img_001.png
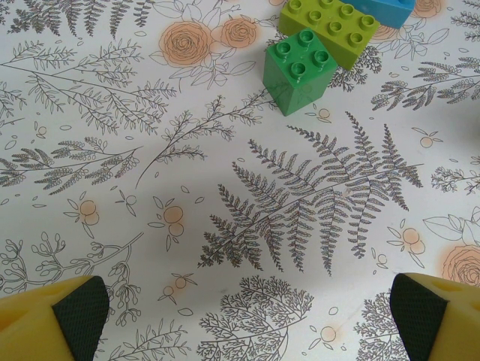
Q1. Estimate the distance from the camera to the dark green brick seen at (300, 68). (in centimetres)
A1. Approx. 17.2 cm

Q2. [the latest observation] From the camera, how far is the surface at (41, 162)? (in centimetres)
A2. Approx. 20.1 cm

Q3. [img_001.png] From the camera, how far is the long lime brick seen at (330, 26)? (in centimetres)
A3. Approx. 19.7 cm

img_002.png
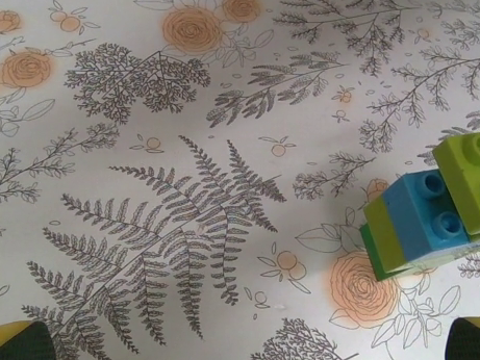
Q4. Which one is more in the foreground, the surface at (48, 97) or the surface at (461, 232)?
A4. The surface at (461, 232)

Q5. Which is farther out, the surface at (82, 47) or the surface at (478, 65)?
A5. The surface at (478, 65)

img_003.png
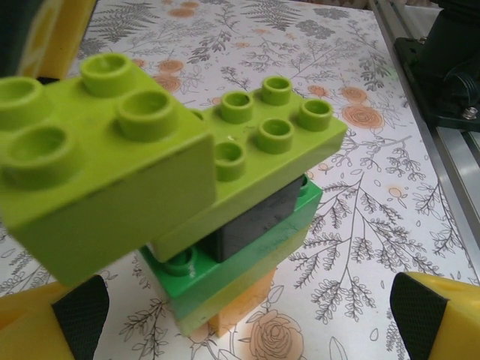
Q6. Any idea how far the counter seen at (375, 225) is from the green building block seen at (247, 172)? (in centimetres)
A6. Approx. 15.4 cm

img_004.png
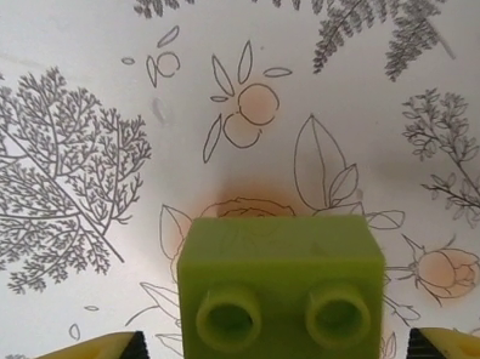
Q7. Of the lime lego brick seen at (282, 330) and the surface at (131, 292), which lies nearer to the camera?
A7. The lime lego brick seen at (282, 330)

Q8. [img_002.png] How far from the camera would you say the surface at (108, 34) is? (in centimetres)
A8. Approx. 26.2 cm

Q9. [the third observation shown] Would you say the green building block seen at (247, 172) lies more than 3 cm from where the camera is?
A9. Yes

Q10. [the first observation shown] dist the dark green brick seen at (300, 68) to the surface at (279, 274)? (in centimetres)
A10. Approx. 12.6 cm

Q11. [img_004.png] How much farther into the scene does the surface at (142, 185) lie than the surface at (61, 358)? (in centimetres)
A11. Approx. 4.7 cm

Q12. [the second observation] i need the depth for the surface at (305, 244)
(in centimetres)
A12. Approx. 22.2 cm

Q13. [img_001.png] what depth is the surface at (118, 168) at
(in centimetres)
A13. Approx. 20.0 cm

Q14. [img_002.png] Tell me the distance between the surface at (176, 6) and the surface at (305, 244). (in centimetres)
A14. Approx. 18.4 cm

